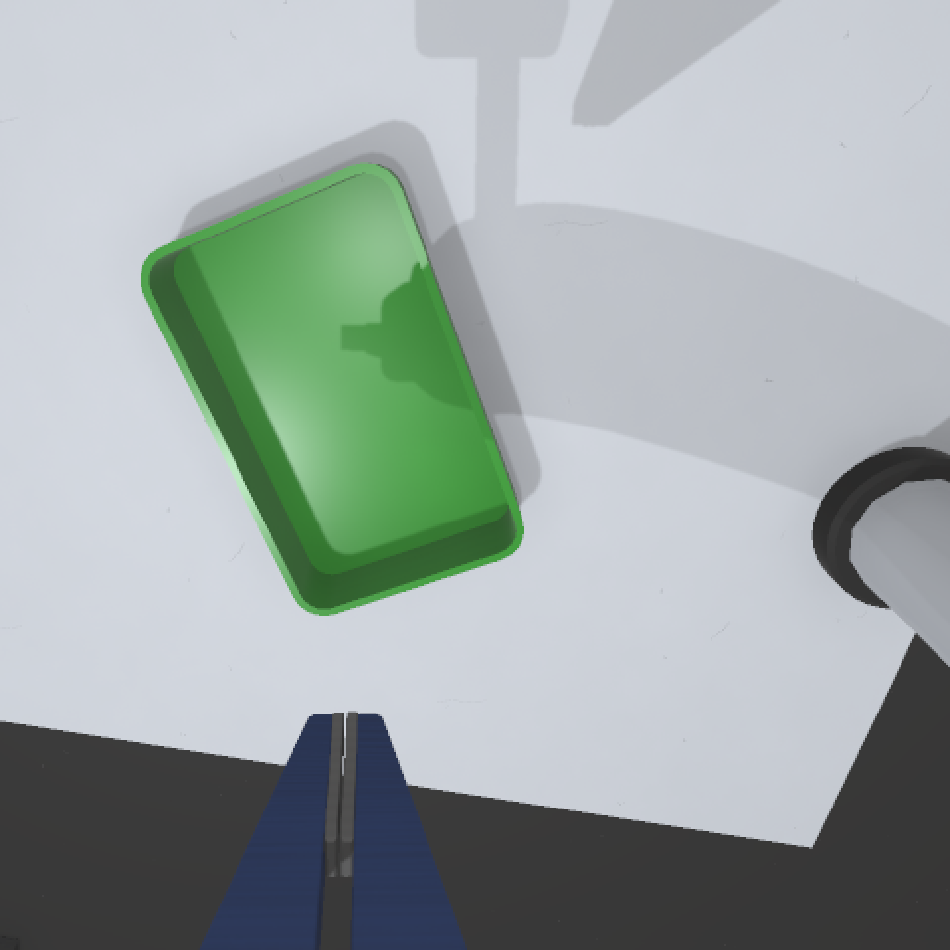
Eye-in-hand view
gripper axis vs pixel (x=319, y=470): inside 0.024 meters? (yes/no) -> no
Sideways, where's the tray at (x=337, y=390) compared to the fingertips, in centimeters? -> left: 1.4 centimeters
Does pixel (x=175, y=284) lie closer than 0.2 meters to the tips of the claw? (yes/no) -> no
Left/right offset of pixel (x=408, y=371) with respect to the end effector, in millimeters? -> right: 24 millimeters
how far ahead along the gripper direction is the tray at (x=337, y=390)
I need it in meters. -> around 0.277 meters
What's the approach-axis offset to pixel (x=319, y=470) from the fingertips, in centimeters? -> around 27.7 centimeters
